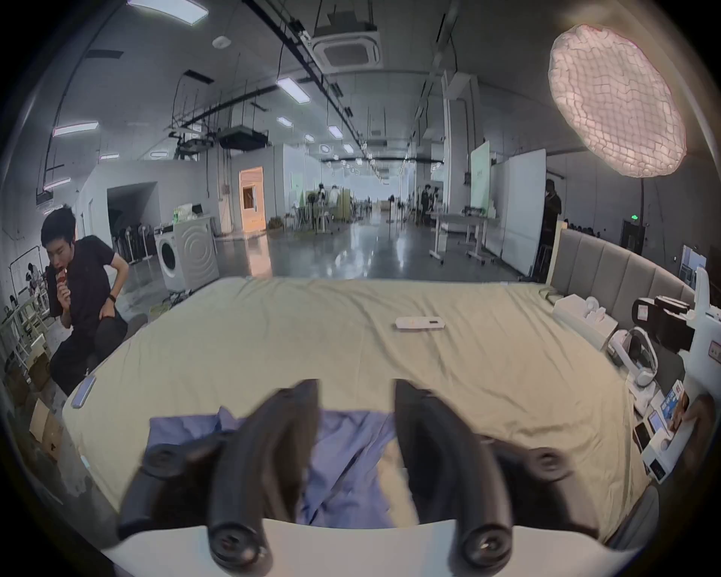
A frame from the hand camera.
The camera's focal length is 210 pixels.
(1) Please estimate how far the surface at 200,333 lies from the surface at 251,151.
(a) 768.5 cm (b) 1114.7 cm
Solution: a
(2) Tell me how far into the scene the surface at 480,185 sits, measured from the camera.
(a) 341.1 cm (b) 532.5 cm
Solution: a
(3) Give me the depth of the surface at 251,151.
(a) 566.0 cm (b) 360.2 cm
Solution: a
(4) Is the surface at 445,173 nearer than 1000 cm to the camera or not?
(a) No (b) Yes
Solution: b
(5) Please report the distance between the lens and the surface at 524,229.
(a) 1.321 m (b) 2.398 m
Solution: b
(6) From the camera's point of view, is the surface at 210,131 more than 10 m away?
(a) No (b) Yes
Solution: a
